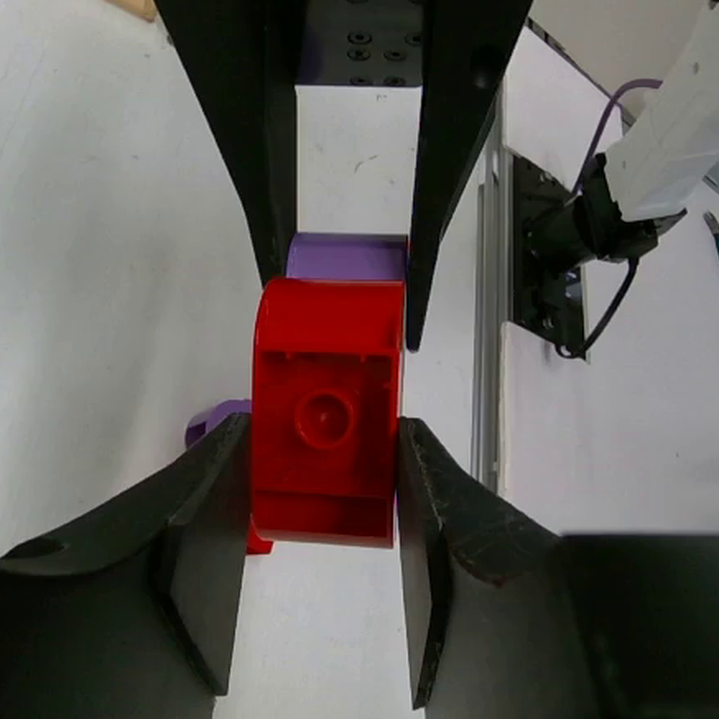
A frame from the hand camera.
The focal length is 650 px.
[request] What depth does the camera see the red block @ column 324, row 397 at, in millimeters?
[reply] Approximately 142 millimeters.
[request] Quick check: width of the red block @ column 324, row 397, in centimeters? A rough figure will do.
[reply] About 3 centimeters.
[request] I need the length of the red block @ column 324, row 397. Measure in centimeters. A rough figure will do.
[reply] Estimated 6 centimeters.
